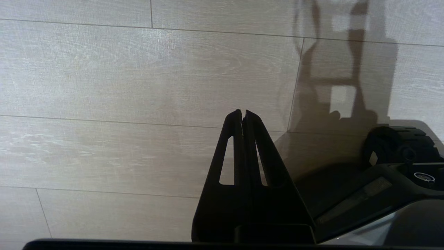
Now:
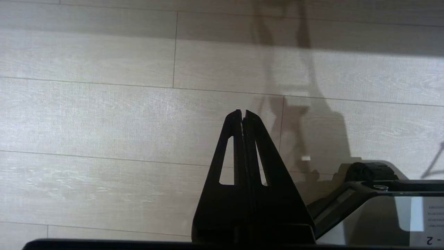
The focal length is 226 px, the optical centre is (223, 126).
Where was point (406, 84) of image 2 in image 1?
out of view
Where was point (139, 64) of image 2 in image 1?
out of view
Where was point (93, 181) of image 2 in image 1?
[72, 145]
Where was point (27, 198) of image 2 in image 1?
[3, 163]
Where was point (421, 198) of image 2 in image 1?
out of view
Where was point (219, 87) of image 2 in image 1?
[216, 26]
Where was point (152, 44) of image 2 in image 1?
out of view
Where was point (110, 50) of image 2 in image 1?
out of view
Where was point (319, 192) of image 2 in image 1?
[332, 154]
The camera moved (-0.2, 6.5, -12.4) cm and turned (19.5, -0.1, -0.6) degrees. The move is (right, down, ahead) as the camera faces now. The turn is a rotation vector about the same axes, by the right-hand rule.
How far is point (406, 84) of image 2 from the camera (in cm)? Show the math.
Same point in image 1: out of view, so can't triangulate
Estimated depth ≈ 56.7 cm
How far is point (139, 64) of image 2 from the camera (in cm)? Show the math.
Same point in image 1: out of view, so can't triangulate
Estimated depth ≈ 58.1 cm
